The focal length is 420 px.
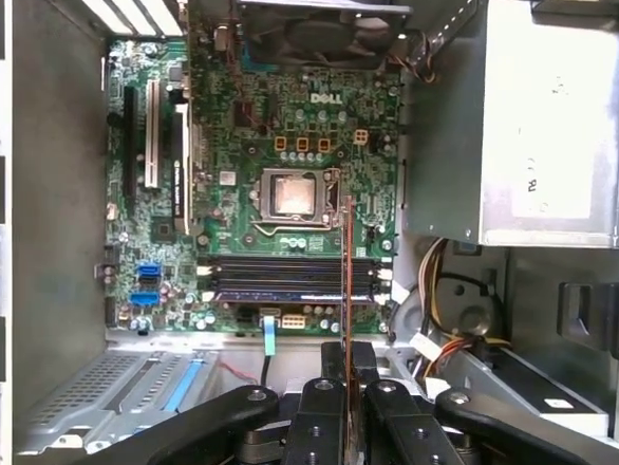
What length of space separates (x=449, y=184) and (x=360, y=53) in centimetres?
10.6

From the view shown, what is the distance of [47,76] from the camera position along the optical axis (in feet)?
0.877

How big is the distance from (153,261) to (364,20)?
250 millimetres

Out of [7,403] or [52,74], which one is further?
[52,74]

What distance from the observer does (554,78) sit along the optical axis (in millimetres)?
217

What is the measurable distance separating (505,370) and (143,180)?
1.020ft

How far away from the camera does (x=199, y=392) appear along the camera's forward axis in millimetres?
291

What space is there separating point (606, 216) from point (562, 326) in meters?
0.064

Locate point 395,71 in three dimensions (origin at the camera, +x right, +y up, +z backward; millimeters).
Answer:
(73, 137, -353)

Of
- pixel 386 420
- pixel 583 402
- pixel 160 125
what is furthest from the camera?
pixel 160 125

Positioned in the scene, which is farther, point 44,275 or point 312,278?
point 312,278

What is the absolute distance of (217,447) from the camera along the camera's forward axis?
9.6 centimetres

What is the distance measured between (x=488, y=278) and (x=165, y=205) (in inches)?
11.57

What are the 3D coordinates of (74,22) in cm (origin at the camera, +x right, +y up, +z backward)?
(-16.9, 15.1, -29.6)

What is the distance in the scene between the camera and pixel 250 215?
1.167 ft

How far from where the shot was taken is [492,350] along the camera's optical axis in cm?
33.2

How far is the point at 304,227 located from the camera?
1.163 ft

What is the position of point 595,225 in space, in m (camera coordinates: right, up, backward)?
(0.155, 0.004, -0.223)

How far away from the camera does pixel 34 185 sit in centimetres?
25.5

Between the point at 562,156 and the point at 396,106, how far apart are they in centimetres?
16.4

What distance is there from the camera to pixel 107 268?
1.125 ft

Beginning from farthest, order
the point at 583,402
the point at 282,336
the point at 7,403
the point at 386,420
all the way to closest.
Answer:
the point at 282,336 > the point at 583,402 > the point at 7,403 > the point at 386,420

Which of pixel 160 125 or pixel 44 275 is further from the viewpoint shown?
pixel 160 125
